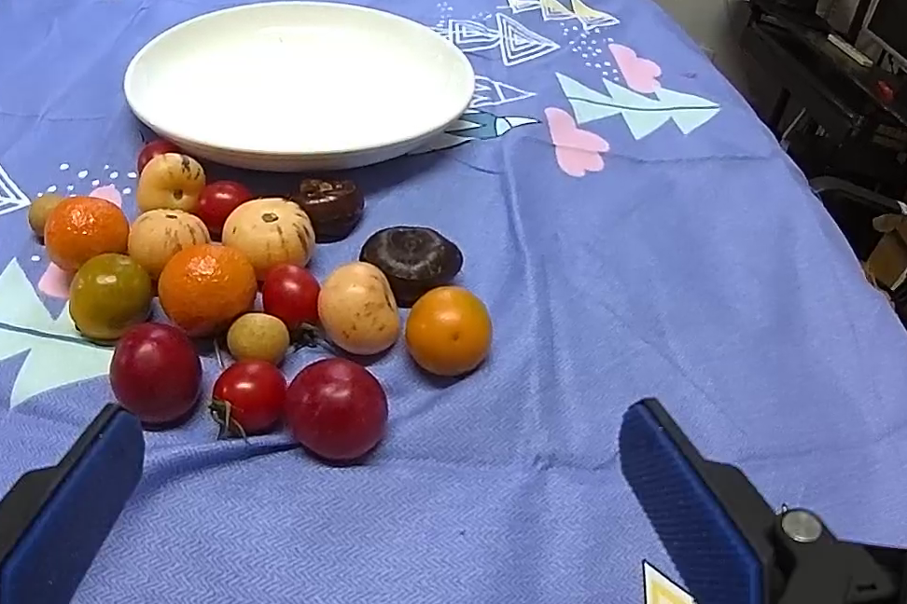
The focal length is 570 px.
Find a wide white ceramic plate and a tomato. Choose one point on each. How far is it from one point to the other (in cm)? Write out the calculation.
Wide white ceramic plate: at (288, 87), depth ≈ 42.9 cm
Tomato: at (335, 402), depth ≈ 20.6 cm
Difference across the image ≈ 18.8 cm
Depth difference = 42.9 − 20.6 = 22.3 cm
Total distance = √(difference across the image² + depth difference²) = √(18.8² + 22.3²) = 29.2 cm
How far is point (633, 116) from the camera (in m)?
0.454
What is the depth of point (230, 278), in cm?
24.3
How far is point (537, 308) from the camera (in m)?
0.275
